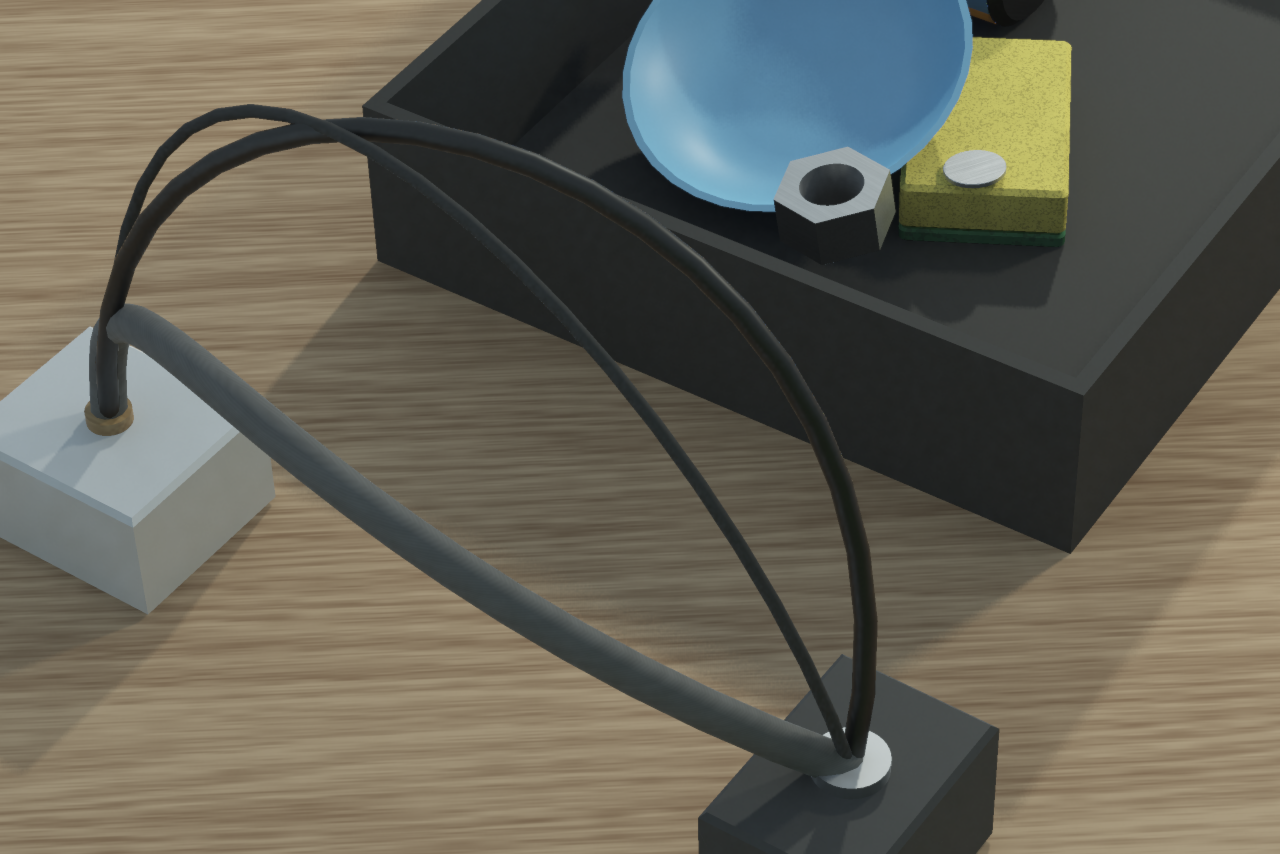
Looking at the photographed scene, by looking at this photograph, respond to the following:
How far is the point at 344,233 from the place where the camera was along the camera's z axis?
136.0 cm

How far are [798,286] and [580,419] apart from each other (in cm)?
10.8

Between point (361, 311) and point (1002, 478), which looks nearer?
point (1002, 478)

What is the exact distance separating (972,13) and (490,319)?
0.252 m

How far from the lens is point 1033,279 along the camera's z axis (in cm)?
132.6

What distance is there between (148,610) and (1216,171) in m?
0.455

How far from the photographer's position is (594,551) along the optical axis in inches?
48.42

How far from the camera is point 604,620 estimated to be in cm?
120.5

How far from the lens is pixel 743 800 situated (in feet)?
3.523

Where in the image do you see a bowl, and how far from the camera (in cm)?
(788, 86), 137.9 cm

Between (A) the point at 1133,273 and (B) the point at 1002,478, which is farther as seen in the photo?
(A) the point at 1133,273

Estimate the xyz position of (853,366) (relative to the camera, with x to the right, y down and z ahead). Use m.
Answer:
(0.075, -0.021, 1.229)

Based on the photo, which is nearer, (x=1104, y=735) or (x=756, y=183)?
(x=1104, y=735)

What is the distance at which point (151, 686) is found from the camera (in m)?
1.188

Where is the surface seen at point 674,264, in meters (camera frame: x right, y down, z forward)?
(0.010, -0.047, 1.022)

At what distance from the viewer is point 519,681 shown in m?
1.186

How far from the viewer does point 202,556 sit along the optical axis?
122.5cm

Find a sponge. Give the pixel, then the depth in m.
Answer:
(1011,126), 1.350 m

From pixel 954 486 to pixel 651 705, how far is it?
0.220m
